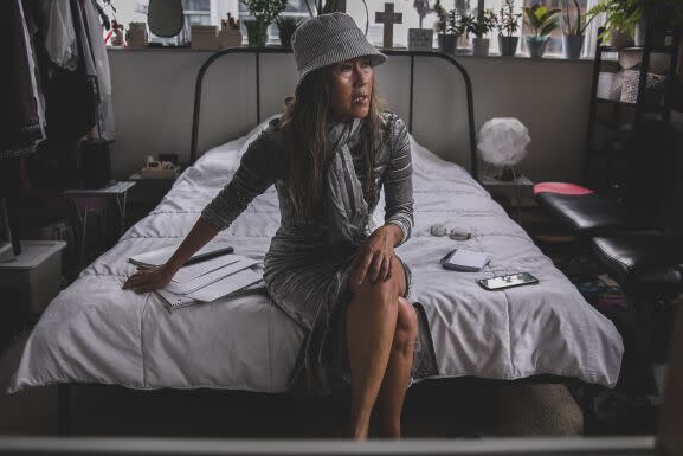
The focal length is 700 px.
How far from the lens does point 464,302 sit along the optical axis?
6.14ft

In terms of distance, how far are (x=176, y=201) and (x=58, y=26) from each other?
911 mm

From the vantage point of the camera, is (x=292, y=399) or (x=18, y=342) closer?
(x=292, y=399)

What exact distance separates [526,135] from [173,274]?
7.87 ft

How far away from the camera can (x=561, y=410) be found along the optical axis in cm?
216

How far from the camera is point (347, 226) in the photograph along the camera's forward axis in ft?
6.25

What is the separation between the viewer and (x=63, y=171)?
3.57 meters

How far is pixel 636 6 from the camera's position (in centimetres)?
318

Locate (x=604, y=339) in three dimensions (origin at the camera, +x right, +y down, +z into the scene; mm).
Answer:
(724, 306, 1875)

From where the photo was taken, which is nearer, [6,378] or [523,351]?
[523,351]

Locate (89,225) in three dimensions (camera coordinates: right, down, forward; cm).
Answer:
(-129, -1, 367)

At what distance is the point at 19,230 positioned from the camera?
329 cm

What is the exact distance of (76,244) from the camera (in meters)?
3.62

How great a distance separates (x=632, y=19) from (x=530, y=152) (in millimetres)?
1132

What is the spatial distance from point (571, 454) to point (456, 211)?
2.23 m

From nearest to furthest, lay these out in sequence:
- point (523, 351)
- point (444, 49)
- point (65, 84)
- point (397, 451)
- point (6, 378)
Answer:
point (397, 451) → point (523, 351) → point (6, 378) → point (65, 84) → point (444, 49)

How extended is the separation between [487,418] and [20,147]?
194cm

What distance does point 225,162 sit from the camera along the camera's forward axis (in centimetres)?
346

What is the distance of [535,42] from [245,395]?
2.83 meters

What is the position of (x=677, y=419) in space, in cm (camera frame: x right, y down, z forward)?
(31, 18, 63)

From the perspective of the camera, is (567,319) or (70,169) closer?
(567,319)

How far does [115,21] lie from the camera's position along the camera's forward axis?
13.3ft

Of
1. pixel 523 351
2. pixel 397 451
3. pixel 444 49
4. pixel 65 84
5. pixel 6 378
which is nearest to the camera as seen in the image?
pixel 397 451
